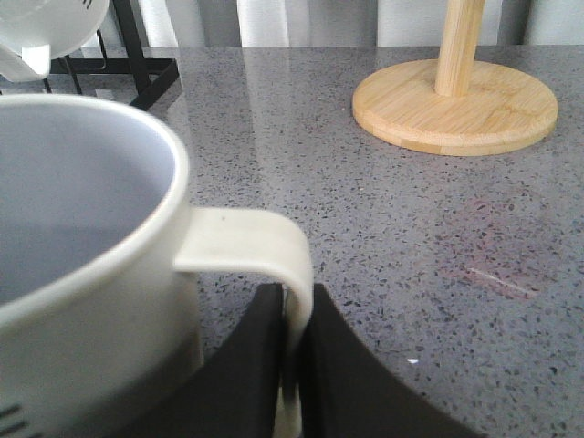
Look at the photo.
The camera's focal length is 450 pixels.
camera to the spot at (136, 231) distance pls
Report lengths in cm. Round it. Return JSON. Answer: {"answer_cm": 7}
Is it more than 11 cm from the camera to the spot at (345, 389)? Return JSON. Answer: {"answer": false}
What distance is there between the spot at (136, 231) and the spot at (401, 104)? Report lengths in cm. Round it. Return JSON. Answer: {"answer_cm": 26}
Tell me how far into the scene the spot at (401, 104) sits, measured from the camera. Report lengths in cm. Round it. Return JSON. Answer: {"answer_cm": 30}
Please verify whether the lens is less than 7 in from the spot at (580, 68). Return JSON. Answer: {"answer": false}
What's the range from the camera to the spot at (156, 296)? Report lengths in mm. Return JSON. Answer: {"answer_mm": 78}
